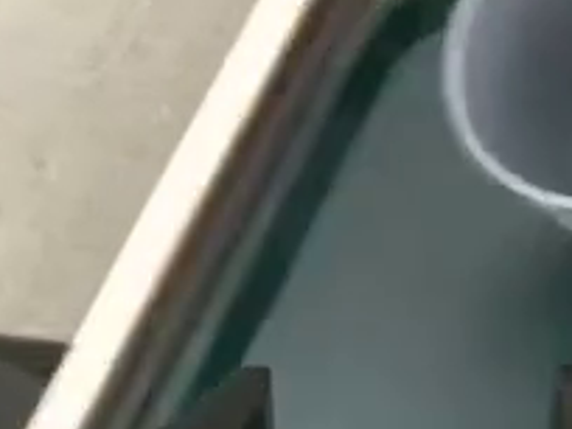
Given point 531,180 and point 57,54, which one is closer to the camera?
point 531,180

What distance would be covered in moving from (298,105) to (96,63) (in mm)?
1041

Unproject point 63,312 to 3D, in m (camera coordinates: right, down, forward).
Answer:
(-0.310, 0.139, 1.286)

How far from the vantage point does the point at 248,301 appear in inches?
15.03

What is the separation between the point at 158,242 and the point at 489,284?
0.146 metres

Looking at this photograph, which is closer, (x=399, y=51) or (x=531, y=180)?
(x=531, y=180)

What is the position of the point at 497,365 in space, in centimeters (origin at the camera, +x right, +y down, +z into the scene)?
(8.6, 6.1, 36.1)

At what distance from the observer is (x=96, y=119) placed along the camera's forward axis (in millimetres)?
1358

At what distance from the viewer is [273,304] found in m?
0.389

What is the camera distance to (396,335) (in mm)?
374

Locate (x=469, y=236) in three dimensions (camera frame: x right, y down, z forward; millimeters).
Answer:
(78, 10, 379)

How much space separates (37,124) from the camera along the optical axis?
137.5cm

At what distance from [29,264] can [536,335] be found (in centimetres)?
106.1

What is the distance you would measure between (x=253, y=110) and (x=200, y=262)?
0.071 m

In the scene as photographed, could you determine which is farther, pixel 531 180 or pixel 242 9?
pixel 242 9

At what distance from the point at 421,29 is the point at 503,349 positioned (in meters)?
0.147

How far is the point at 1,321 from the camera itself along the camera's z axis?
4.269 feet

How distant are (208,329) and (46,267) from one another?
981mm

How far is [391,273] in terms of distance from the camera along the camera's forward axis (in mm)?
382

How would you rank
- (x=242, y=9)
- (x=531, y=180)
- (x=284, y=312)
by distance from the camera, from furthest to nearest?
(x=242, y=9) > (x=284, y=312) > (x=531, y=180)

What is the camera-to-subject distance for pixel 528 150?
248mm

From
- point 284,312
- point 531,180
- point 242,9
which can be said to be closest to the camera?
point 531,180

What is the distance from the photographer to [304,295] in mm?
387
